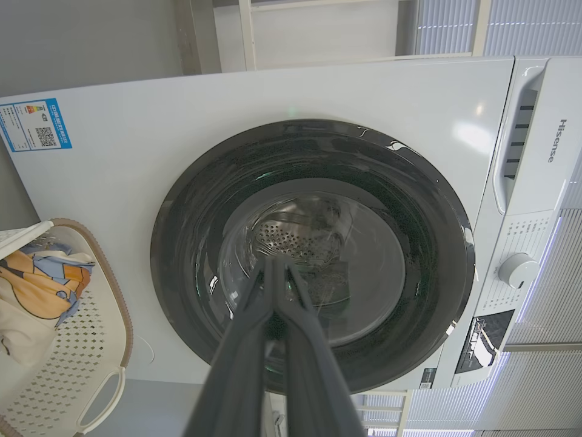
the point at column 508, row 404 camera distance = 2000 mm
distance camera to the door at column 313, row 254 = 501 mm
foreground pick, the point at column 159, row 33 vs the point at column 107, row 85 = the point at column 107, row 85
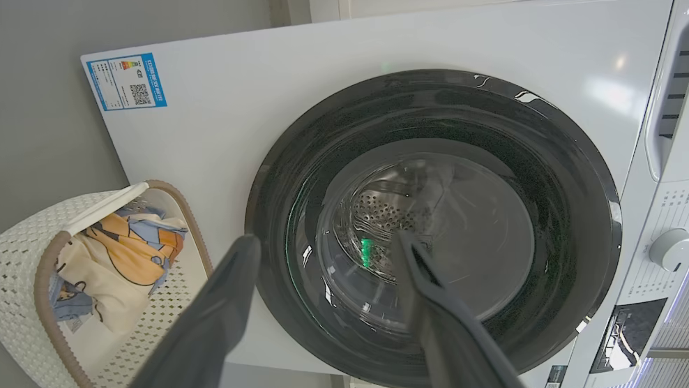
the dial at column 674, row 249 camera distance = 415 mm
distance camera to the point at column 4, row 169 = 346 mm
foreground pick, the point at column 585, row 354 vs the point at column 183, row 47 = the point at column 183, row 47
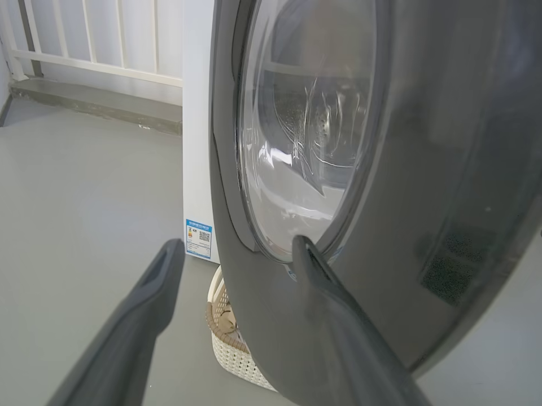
the smooth grey floor at column 26, row 185 camera distance = 791 mm
distance camera to the low grey kerb at column 94, row 104 = 1238 mm
foreground pick, the point at column 96, row 32 vs the point at column 160, row 224 = the point at column 160, row 224
